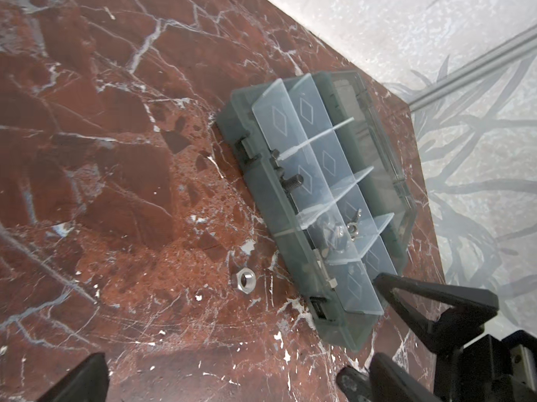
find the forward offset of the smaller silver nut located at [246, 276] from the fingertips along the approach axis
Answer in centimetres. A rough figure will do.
16
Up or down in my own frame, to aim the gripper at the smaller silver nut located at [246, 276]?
down
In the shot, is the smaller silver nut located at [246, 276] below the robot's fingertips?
no
